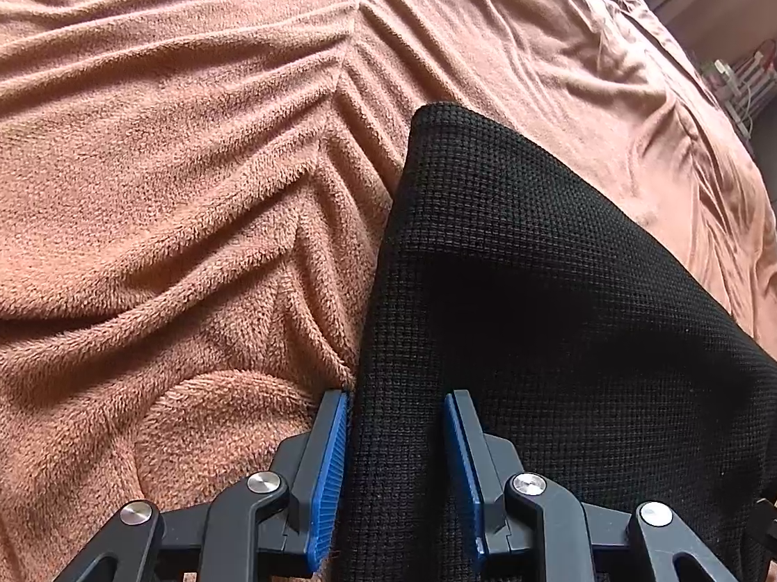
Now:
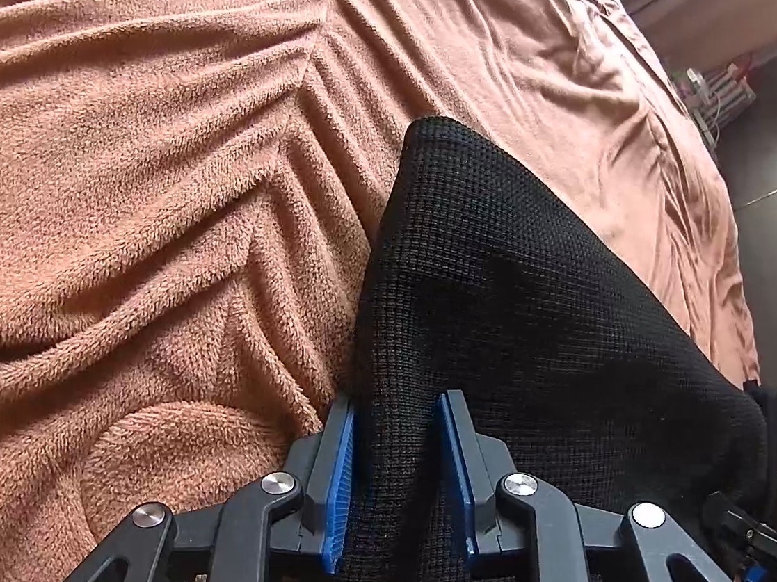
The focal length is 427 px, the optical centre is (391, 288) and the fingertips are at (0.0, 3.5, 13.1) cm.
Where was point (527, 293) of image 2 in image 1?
[547, 270]
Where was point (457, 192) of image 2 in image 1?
[459, 172]
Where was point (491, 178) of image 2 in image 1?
[497, 157]
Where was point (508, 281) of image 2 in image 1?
[524, 258]
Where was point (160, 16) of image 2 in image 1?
[200, 33]
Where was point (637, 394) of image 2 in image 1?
[667, 379]
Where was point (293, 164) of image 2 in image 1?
[333, 159]
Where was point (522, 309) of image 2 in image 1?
[542, 287]
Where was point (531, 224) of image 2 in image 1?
[544, 199]
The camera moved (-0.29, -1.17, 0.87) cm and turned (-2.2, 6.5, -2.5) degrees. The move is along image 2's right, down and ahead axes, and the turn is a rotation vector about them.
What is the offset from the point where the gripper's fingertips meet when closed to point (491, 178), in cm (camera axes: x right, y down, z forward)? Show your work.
Match in image 1: (497, 157)
Lens distortion: too large to triangulate
Depth by eye ≈ 13.0 cm
Right of the camera ≈ 3.2 cm
Down from the camera ≈ -3.5 cm
From the fingertips = (right, down, depth) − fingertips = (3.2, -3.5, 13.0) − (0.0, 3.5, 13.1) = (3.2, -7.0, -0.1) cm
If I closed now, would that point be between the fingertips? no
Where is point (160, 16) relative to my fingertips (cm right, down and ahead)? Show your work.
Match in image 1: (200, 33)
Lens distortion: too large to triangulate
Depth by eye ≈ 11.4 cm
Right of the camera ≈ -8.3 cm
Down from the camera ≈ -9.8 cm
From the fingertips = (right, down, depth) − fingertips = (-8.3, -9.8, 11.4) − (0.0, 3.5, 13.1) = (-8.3, -13.3, -1.7) cm
If I closed now, would that point be between the fingertips? no
